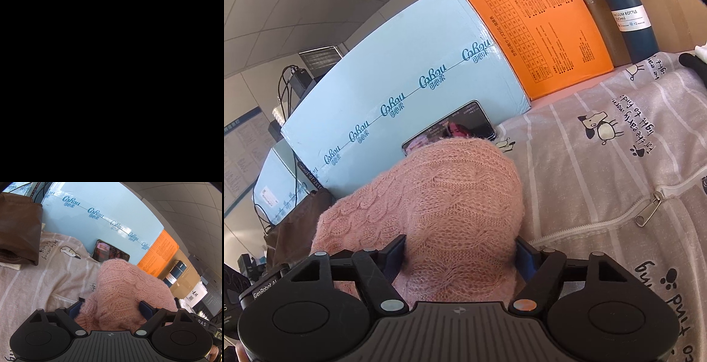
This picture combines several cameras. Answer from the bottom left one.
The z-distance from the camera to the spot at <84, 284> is 20.4 cm.
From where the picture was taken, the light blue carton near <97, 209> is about 26.7 cm away.
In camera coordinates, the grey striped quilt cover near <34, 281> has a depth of 12.7 cm.
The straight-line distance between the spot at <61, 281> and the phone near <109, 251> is 24.1 cm.
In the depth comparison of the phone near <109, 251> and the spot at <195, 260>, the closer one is the phone near <109, 251>.
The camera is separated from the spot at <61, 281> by 16.4 cm.
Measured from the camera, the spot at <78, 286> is 18.8 cm away.
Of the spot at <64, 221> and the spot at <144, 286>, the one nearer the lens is the spot at <144, 286>.
